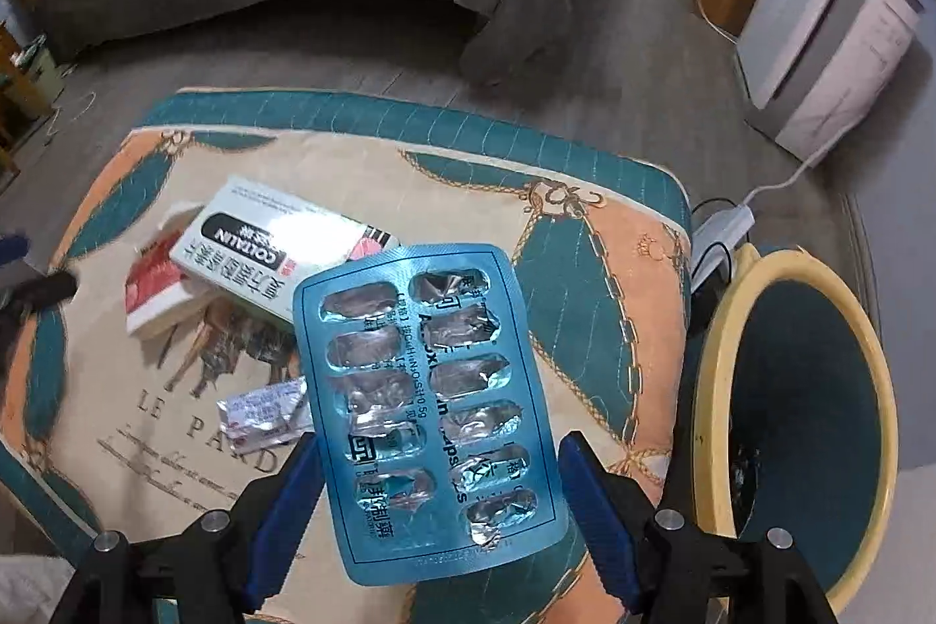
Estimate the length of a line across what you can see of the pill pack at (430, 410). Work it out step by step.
True size ≈ 6.5 cm
Opposite edges: (317, 434), (541, 387)
Size in pixels = √((541 − 317)² + (434 − 387)²) = 229 px
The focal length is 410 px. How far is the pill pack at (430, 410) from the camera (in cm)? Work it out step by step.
Depth = focal length × true size / size in pixels = 410 × 6.5 / 229 = 11.6 cm
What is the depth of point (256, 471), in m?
0.198
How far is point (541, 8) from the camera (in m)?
0.528
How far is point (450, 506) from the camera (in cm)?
10.4
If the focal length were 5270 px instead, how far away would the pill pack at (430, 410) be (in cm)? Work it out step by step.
Depth = focal length × true size / size in pixels = 5270 × 6.5 / 229 = 149.6 cm
